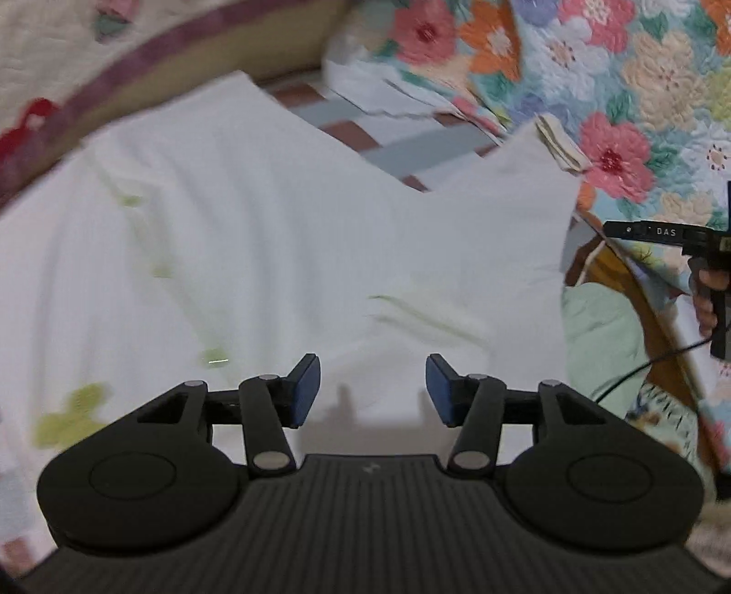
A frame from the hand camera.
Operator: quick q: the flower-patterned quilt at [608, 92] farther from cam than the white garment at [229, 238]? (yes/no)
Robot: yes
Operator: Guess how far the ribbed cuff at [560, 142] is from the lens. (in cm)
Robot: approximately 46.2 cm
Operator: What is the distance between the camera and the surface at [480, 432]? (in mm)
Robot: approximately 70 mm
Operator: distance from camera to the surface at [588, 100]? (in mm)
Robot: approximately 432 mm
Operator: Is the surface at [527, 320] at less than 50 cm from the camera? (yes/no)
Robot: yes
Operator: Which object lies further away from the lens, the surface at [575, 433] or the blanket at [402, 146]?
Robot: the blanket at [402, 146]
